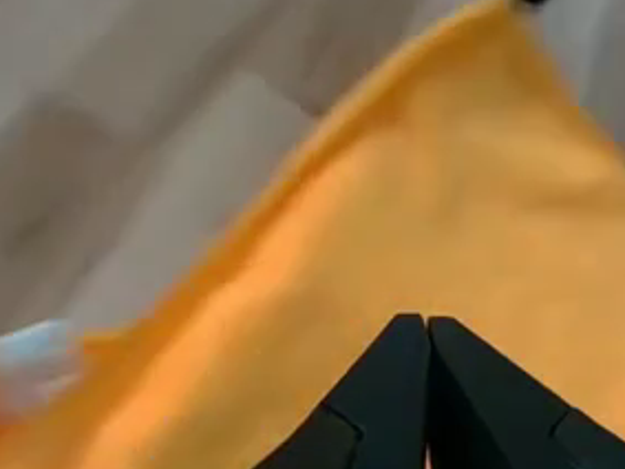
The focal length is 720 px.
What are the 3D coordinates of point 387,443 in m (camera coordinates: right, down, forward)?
(0.007, 0.019, 0.066)

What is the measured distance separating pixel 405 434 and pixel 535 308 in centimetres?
20.6

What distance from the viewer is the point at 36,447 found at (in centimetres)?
18.2

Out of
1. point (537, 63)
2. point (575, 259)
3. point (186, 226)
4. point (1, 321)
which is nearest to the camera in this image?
point (1, 321)

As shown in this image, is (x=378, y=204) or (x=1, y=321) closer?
(x=1, y=321)

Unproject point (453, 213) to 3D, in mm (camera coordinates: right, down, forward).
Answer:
(53, -8, 266)

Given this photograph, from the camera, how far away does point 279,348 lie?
21.4 centimetres

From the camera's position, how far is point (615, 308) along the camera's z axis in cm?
27.4

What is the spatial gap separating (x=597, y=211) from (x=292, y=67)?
13.9cm

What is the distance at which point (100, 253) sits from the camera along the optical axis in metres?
0.213

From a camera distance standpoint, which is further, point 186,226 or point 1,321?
point 186,226

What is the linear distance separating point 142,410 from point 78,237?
0.055 meters

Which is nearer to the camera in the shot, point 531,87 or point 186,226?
point 186,226

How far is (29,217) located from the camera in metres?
0.209

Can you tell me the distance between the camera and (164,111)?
241mm

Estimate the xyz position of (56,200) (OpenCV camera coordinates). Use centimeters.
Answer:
(-7.4, -1.0, 21.5)

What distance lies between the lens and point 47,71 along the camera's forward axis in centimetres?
23.1

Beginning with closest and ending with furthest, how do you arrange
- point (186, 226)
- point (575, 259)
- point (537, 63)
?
1. point (186, 226)
2. point (575, 259)
3. point (537, 63)

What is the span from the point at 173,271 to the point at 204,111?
0.196 ft

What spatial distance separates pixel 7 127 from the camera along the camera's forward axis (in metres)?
0.219

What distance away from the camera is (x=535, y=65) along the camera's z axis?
0.315 metres

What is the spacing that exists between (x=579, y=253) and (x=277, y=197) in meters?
0.127

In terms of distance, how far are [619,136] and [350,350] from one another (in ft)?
0.627
